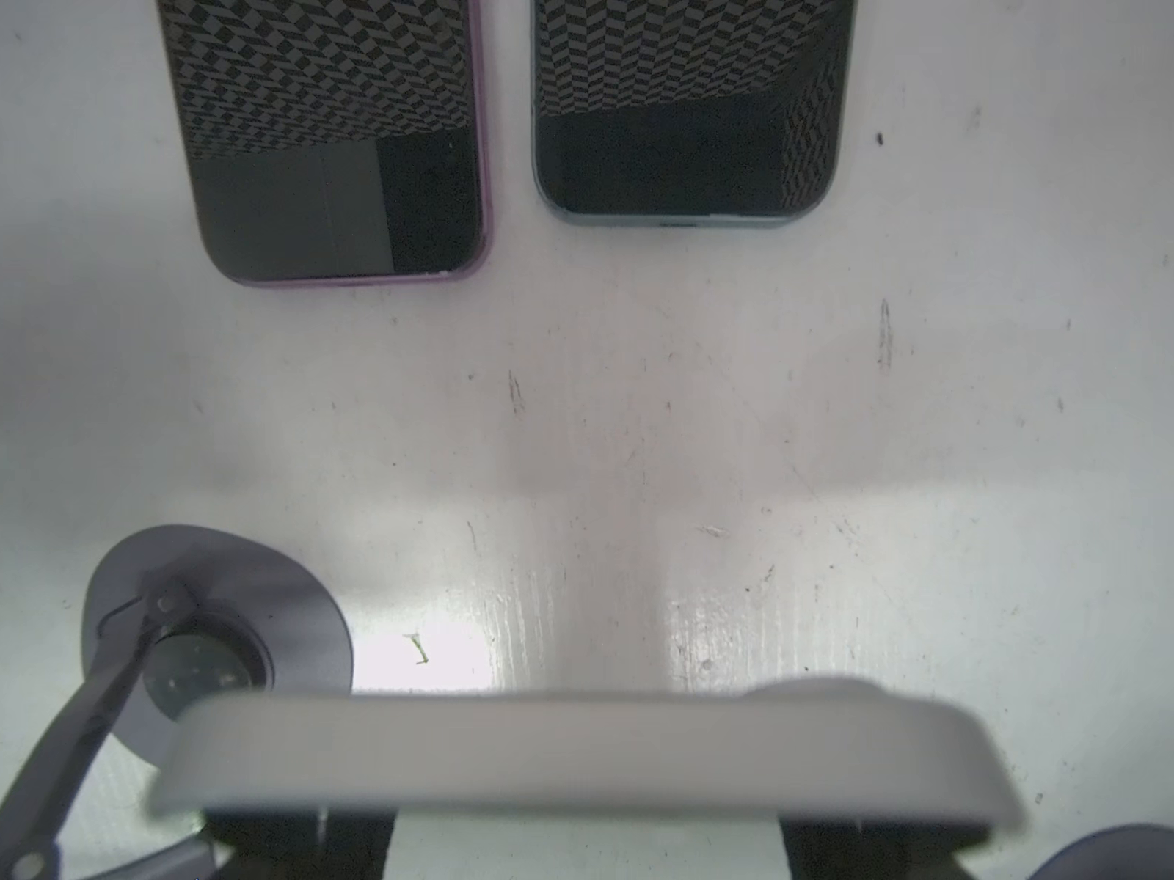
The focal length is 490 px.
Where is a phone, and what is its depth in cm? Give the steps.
Position in the image: (326, 93)
Endpoints: (184, 145), (482, 131)
Apparent size = √((482 − 184)² + (145 − 131)²) = 298 px
Actual size ≈ 7.2 cm
Depth = focal length × actual size ÷ apparent size = 490 × 7.2 ÷ 298 = 11.8 cm
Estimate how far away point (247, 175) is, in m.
0.118
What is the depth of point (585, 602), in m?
0.146
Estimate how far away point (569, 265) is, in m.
0.126
